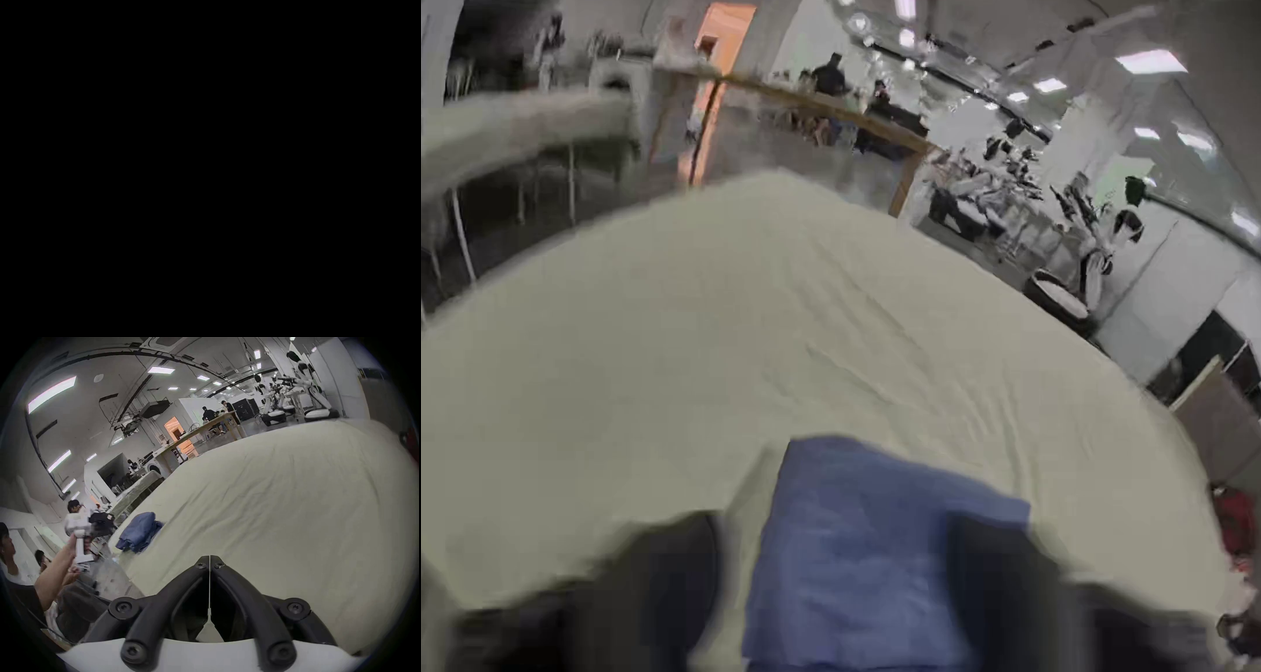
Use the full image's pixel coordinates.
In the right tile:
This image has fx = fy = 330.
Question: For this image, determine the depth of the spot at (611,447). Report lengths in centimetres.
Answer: 19.7 centimetres

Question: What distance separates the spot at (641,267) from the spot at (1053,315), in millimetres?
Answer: 2701 millimetres

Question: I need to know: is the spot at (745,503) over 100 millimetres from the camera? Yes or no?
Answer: yes

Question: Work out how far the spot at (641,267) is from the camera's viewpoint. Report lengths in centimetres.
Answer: 37.4 centimetres

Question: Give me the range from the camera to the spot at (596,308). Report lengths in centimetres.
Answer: 29.3 centimetres

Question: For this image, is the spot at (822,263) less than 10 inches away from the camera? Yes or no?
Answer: no

